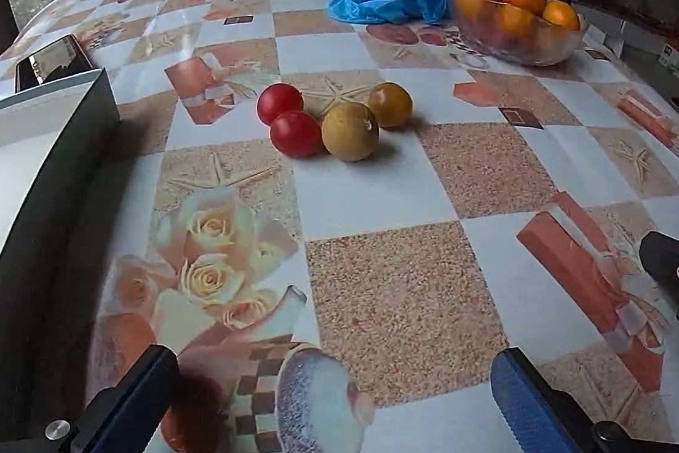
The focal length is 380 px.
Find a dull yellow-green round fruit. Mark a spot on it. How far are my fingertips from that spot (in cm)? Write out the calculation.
Where the fingertips would meet: at (334, 340), depth: about 13.1 cm
Dull yellow-green round fruit: at (349, 130), depth: about 15.5 cm
Ahead = object depth - fingertip depth = 15.5 - 13.1 = 2.4 cm
Right of the fingertips: about 0.6 cm
Down from the fingertips: about -8.1 cm
Straight-line distance = sqrt(ahead^2 + right^2 + down^2) = sqrt(2.4^2 + 0.6^2 + (-8.1)^2) = 8.5 cm
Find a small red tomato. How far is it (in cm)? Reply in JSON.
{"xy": [281, 96], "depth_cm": 17.4}
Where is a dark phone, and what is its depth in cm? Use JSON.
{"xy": [59, 60], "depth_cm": 25.4}
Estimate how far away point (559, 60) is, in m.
0.24
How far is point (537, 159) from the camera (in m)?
0.18
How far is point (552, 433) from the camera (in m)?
0.07
